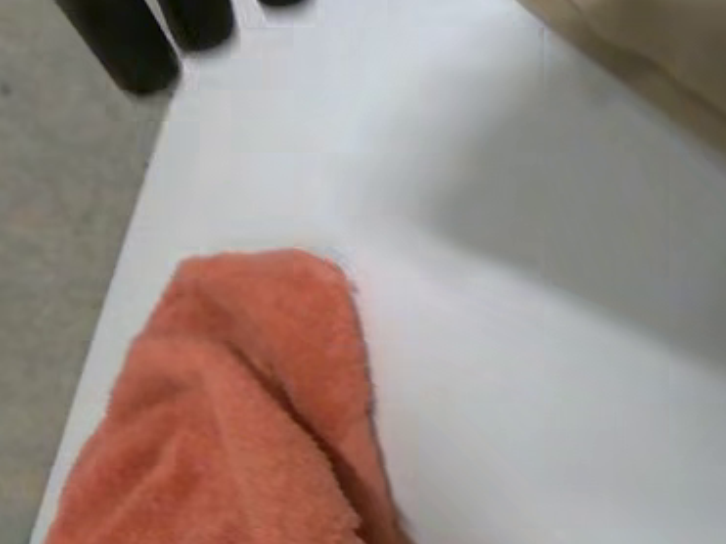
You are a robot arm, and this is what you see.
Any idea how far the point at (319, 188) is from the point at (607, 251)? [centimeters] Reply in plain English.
Measured point to point, the point at (319, 188) and the point at (607, 251) are 15.9 cm apart.

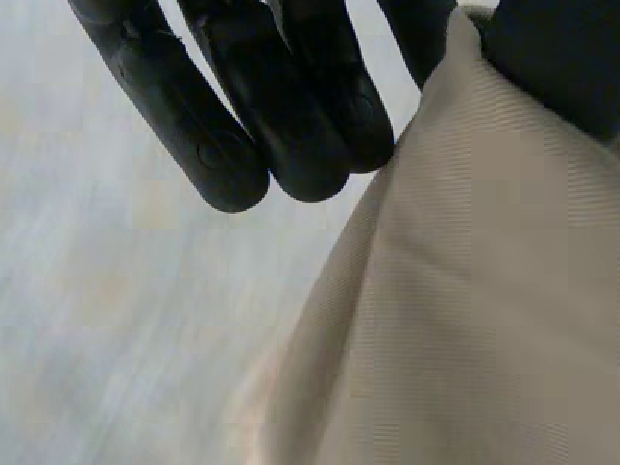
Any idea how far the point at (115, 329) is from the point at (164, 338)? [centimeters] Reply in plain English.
Measured point to point, the point at (115, 329) and the point at (164, 338) are 3.9 cm apart.

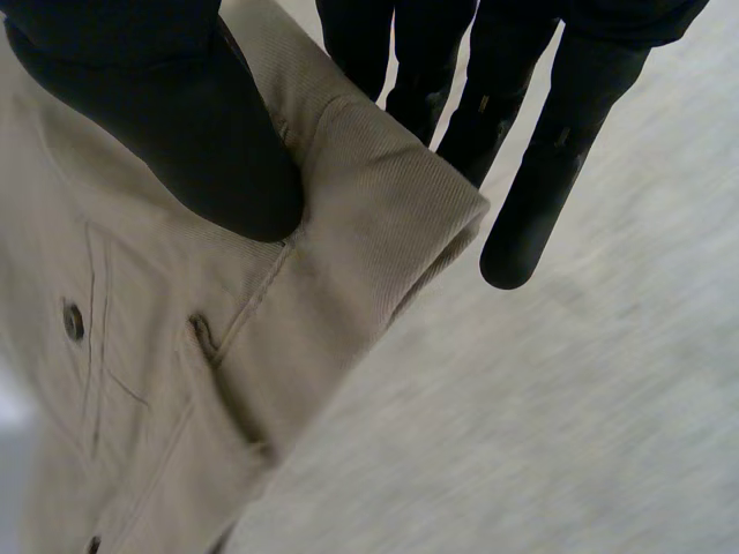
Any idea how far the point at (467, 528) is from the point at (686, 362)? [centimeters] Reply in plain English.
Measured point to point, the point at (467, 528) and the point at (686, 362) are 31.5 cm apart.

